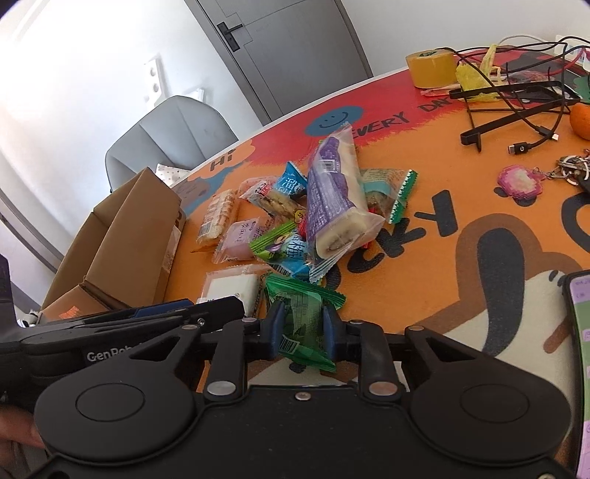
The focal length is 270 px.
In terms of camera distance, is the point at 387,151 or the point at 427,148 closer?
the point at 427,148

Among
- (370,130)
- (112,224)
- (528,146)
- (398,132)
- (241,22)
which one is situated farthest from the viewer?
(241,22)

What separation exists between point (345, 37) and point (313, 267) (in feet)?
6.32

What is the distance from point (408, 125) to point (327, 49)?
66.52 inches

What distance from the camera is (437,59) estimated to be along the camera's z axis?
0.986 feet

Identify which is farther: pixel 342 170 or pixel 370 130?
pixel 370 130

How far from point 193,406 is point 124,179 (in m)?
0.97

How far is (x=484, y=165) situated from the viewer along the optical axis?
208 mm

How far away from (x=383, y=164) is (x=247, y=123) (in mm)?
1806

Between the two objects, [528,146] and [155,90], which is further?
[155,90]

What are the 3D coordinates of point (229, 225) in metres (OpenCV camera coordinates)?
(-0.081, -0.020, 0.297)

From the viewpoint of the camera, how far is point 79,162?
65.67 inches

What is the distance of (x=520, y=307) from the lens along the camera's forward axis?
0.415 feet

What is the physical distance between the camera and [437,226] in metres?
0.19

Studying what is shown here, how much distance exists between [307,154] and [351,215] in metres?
0.21

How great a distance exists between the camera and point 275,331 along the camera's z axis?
0.10 m

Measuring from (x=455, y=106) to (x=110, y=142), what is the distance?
2.26 metres

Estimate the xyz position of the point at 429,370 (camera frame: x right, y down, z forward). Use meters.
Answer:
(0.033, 0.033, 0.062)

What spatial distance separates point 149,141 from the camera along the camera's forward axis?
2.789ft

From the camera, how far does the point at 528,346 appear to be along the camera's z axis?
4.35 inches

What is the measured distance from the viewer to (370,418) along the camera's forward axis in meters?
0.05

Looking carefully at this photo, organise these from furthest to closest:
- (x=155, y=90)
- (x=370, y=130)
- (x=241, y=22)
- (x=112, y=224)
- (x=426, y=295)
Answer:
1. (x=155, y=90)
2. (x=241, y=22)
3. (x=370, y=130)
4. (x=112, y=224)
5. (x=426, y=295)

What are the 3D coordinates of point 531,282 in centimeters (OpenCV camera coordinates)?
(14.7, 2.5, 13.1)
